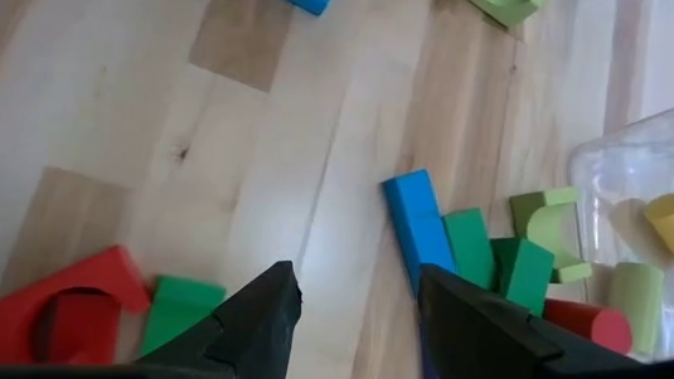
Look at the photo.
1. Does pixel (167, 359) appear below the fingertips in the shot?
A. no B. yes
B
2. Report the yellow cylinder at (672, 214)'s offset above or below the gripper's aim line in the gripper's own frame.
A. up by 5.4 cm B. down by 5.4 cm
B
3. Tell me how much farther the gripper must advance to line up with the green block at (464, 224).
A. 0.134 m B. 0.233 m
A
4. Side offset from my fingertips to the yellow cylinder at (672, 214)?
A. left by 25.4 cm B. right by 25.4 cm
B
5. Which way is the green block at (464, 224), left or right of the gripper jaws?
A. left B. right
B
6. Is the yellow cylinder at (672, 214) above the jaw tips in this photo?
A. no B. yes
B
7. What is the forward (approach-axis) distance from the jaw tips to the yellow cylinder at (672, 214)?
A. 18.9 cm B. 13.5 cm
A
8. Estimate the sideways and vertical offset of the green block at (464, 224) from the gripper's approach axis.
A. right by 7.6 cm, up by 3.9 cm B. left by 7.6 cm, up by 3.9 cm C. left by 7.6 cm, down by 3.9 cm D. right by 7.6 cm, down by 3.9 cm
D
